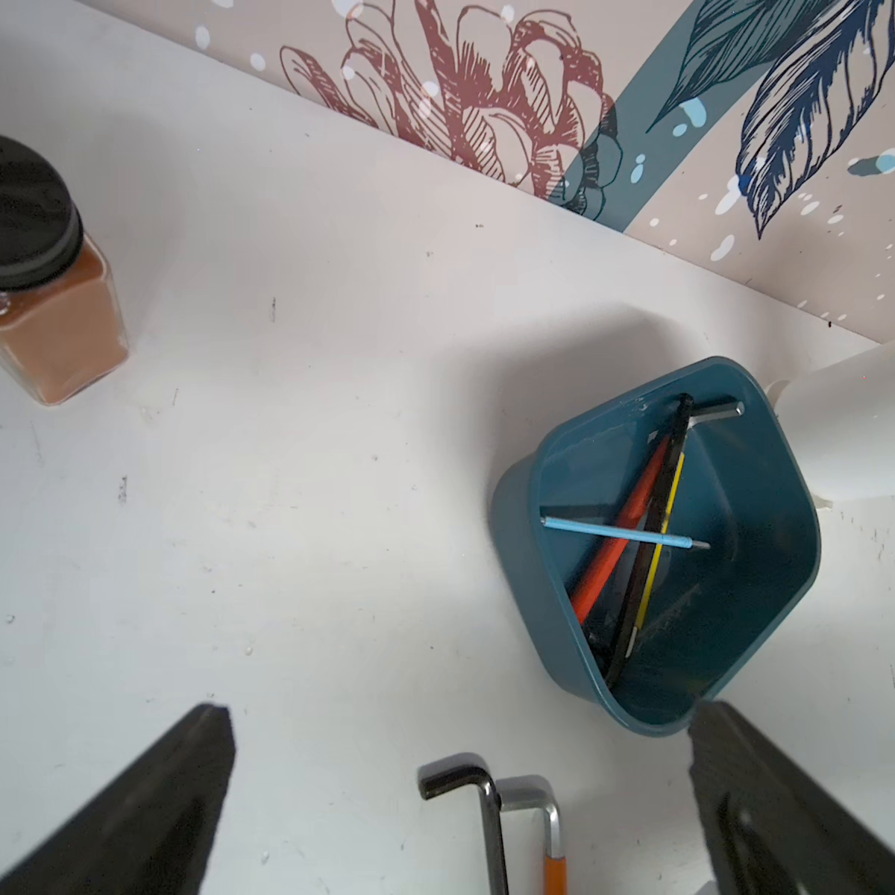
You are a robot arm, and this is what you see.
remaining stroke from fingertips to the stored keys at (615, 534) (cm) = 21
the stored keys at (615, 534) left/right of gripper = right
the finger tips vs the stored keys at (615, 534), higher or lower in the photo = lower
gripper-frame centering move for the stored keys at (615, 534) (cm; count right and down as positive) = [10, 12]
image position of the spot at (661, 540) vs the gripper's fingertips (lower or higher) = higher
